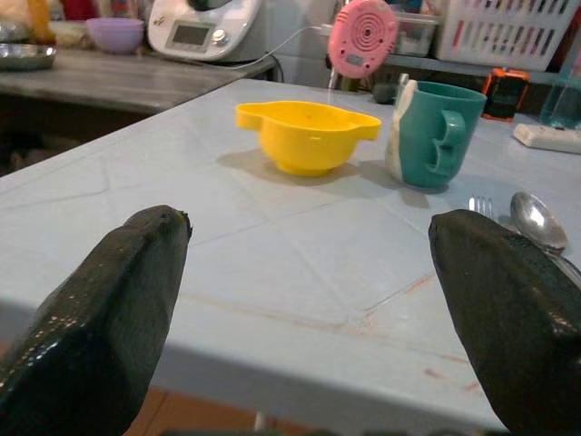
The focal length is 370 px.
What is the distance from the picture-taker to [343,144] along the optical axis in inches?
13.51

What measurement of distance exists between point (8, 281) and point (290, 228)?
0.176 metres

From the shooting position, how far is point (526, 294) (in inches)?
2.47

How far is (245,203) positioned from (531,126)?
0.518 metres

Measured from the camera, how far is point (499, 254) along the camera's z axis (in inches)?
2.83

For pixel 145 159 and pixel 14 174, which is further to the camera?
pixel 145 159

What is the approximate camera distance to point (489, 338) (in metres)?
0.074

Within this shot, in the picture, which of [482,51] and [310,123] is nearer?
[310,123]

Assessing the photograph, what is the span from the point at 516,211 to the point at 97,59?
3.146ft

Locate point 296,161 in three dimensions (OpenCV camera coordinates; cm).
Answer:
(0.5, -4.8, 35.4)

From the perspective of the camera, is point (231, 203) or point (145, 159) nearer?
point (231, 203)

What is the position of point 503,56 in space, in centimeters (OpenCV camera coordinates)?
(43.0, -31.2, 74.4)

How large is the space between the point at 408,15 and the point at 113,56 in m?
0.734

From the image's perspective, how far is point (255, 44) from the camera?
1000 millimetres

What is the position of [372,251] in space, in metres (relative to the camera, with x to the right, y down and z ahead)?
(0.058, 0.029, 0.262)

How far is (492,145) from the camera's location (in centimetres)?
54.8

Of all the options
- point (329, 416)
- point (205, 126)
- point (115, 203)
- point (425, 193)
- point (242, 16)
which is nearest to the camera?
point (329, 416)

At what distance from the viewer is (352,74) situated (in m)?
0.768

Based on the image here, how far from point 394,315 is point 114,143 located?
357 millimetres

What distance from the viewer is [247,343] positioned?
0.583 feet

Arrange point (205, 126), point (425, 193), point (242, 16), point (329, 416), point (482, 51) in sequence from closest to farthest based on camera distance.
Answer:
point (329, 416) → point (425, 193) → point (205, 126) → point (482, 51) → point (242, 16)

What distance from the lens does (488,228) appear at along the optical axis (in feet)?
0.269

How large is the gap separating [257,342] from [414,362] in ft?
0.250
